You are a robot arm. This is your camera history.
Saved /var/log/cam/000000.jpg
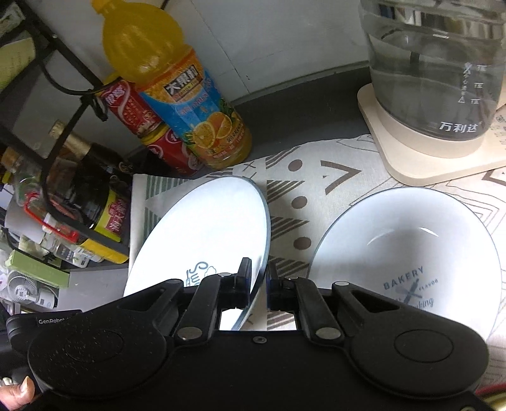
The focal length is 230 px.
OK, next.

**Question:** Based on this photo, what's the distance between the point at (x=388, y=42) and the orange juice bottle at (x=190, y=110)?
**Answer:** 20 centimetres.

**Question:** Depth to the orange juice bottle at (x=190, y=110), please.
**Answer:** 23 centimetres.

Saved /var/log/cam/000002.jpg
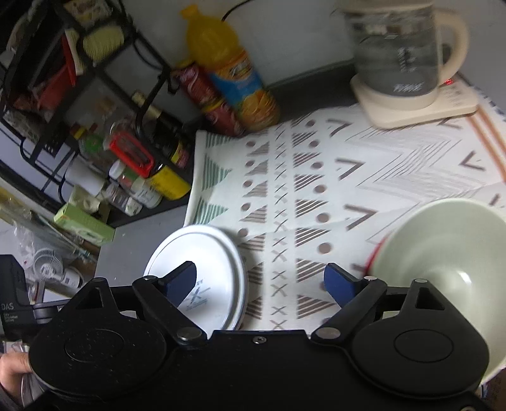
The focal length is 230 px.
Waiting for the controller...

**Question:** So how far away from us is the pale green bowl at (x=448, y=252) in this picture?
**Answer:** 16 centimetres.

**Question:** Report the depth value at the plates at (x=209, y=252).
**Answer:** 32 centimetres.

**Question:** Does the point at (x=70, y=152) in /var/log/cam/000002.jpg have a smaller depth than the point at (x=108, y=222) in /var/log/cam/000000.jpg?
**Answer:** No.

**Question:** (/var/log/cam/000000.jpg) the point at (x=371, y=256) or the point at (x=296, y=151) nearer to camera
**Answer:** The point at (x=371, y=256).

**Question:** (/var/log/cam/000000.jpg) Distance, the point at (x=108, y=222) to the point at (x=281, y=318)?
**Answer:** 23 centimetres.

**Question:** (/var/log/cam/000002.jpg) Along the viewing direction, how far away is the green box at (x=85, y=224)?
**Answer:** 48 centimetres.

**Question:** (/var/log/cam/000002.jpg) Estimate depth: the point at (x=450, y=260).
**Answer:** 17 centimetres.

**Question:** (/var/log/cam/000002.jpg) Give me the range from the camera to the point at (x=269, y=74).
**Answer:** 43 centimetres.

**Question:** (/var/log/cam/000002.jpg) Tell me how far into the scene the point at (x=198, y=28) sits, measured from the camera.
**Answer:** 28 centimetres.

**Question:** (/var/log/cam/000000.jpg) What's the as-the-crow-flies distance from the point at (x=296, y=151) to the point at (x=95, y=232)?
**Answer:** 25 centimetres.

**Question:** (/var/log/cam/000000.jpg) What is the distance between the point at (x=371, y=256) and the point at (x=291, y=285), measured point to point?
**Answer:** 12 centimetres.

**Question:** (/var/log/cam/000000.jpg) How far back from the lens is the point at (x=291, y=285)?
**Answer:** 10 centimetres.

